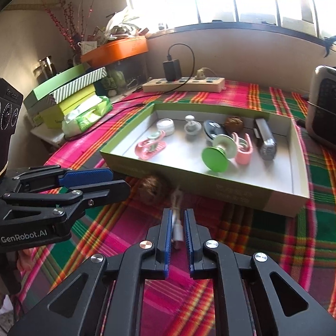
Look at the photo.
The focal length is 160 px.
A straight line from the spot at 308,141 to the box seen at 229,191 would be 19.1cm long.
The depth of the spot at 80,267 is 5.7cm.
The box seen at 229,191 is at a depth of 13.3cm.
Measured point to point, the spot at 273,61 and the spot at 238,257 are 54.8cm apart.
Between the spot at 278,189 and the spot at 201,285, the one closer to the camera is the spot at 201,285.
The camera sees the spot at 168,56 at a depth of 39.6cm.
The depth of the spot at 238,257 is 6.6cm.
